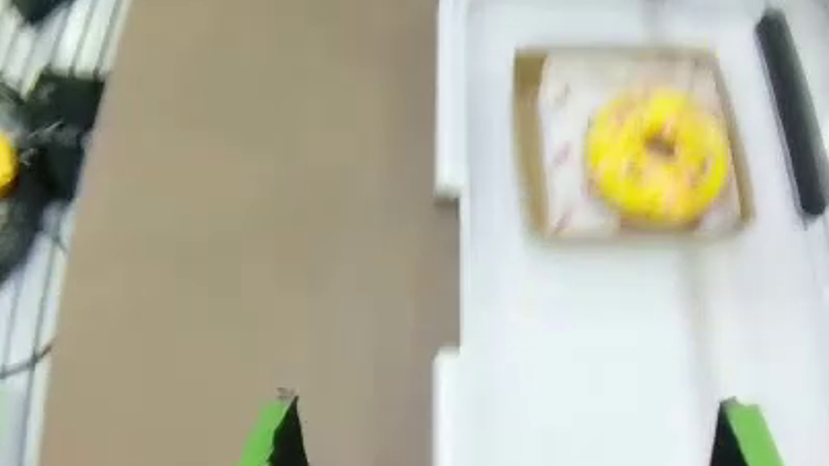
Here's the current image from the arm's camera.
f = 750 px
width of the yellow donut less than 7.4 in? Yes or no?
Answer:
Yes
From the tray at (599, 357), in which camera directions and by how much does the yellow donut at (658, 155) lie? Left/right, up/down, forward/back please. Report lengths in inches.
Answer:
Right: 1.7 in; up: 4.8 in; forward: 1.2 in
